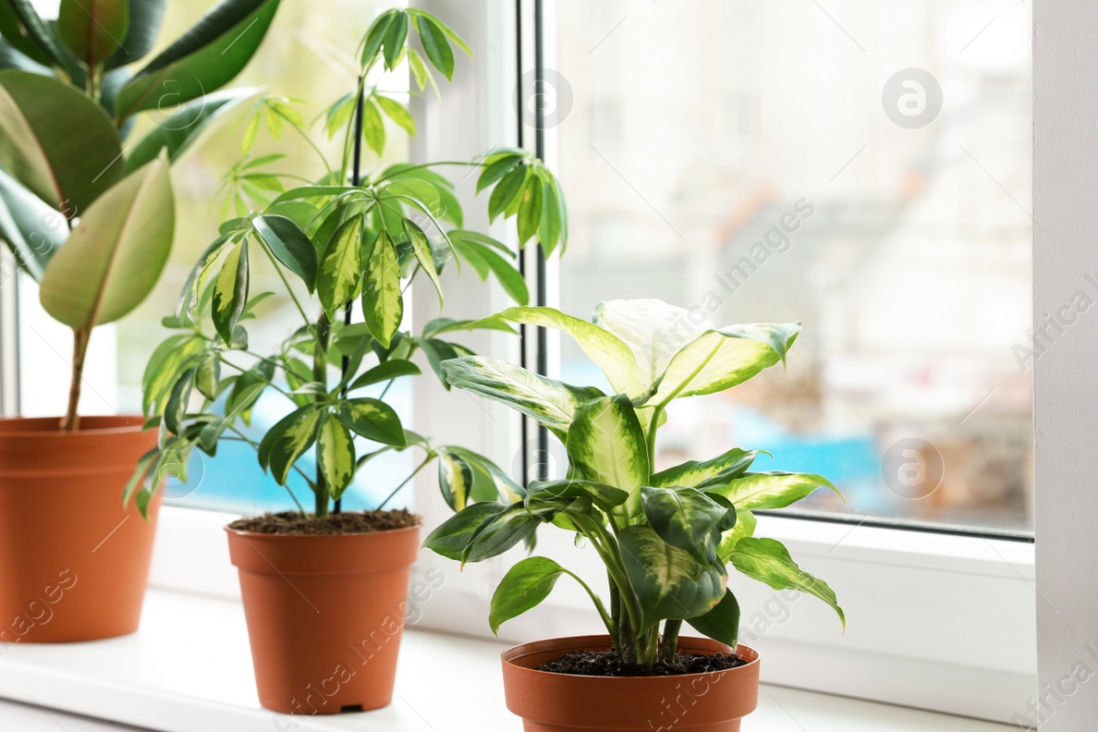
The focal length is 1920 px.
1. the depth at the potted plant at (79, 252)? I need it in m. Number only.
1.36
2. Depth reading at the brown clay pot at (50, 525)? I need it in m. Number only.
1.42
